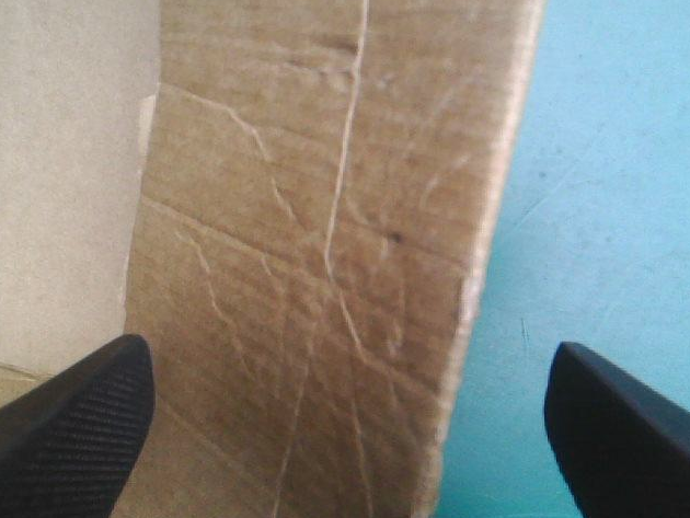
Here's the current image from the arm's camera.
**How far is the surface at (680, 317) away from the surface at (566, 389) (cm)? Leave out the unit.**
10.1

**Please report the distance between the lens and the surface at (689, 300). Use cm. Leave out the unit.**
18.5

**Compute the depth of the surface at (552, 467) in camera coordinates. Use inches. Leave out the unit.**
8.0

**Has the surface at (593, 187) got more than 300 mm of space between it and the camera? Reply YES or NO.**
NO

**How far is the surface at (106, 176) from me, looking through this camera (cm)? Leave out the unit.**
19.3

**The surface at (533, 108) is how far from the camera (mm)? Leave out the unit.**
176

